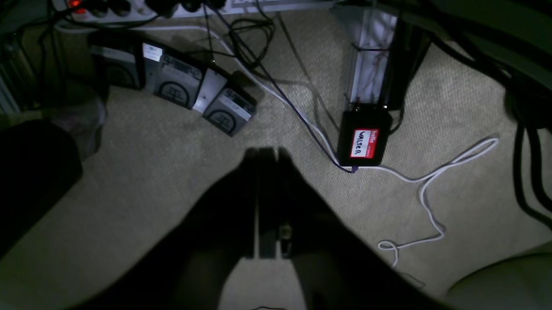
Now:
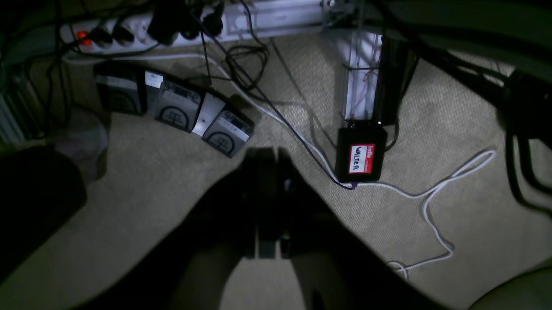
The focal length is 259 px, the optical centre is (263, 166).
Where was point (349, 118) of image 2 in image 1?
[354, 101]
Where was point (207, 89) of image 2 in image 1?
[208, 65]
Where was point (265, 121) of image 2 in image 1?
[268, 100]
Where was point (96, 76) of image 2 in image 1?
[91, 47]
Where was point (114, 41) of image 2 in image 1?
[109, 10]
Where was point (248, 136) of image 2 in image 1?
[250, 115]
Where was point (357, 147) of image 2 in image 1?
[361, 132]
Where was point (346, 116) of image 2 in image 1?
[351, 99]
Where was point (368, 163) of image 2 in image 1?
[370, 147]
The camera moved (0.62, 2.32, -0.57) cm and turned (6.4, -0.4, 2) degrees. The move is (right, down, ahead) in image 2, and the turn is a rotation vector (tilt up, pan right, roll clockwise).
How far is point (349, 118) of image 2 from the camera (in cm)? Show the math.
Same point in image 1: (354, 101)
Lens distortion: small
With the camera's turn undone = (354, 101) rotated by (-6.4, 0.4, -2) degrees = (352, 128)
Shift in y = 128 − 118 = 10 px
Pixels from centre = 128 − 166 = -38 px
Depth = (focal length × move down − pixels from centre × move ahead) ÷ shift = (259 × 2.32 − (-38) × (-0.57)) ÷ 10 = (600.88 − 21.66) ÷ 10 = 579.22 ÷ 10 = 57.9 cm
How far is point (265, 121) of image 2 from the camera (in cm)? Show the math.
Same point in image 1: (268, 100)
Lens distortion: small
With the camera's turn undone = (268, 100) rotated by (-6.4, 0.4, -2) degrees = (268, 130)
Shift in y = 130 − 121 = 9 px, too small to triangulate
Depth ≈ 65.9 cm
